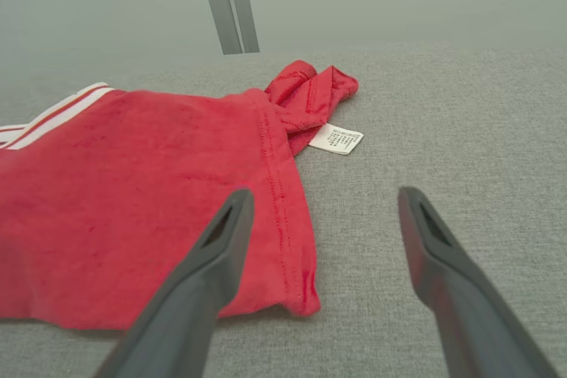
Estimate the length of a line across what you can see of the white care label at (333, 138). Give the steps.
True size ≈ 3.0 cm
Edge pixels: (316, 134), (355, 145)
Size in the image = √((355 − 316)² + (145 − 134)²) = 41 px
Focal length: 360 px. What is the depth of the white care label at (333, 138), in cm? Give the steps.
Distance = focal length × true size / size in the image = 360 × 3.0 / 41 = 26.3 cm
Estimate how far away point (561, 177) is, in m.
0.216
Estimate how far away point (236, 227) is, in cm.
9.2
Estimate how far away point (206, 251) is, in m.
0.083
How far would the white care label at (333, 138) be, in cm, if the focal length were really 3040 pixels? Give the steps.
Distance = focal length × true size / size in the image = 3040 × 3.0 / 41 = 222.4 cm
